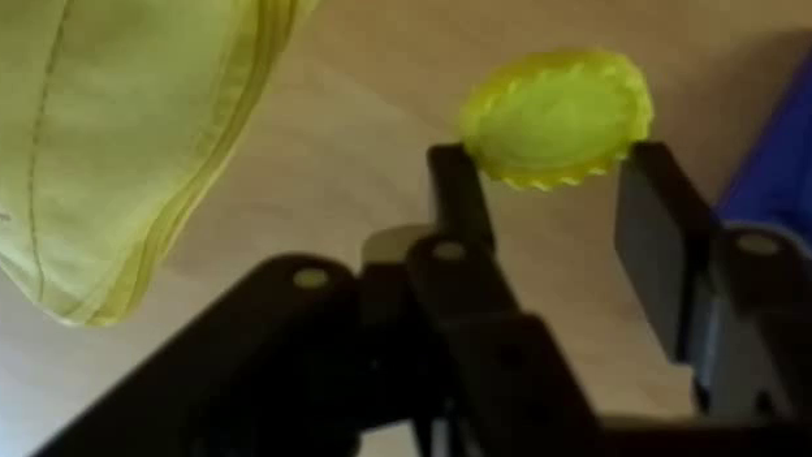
After a left-right mirror of this image, would the yellow disc sit in the left or right half?
=> left
Does the right half of the photo contain less or more of the yellow disc than the left half?
=> more
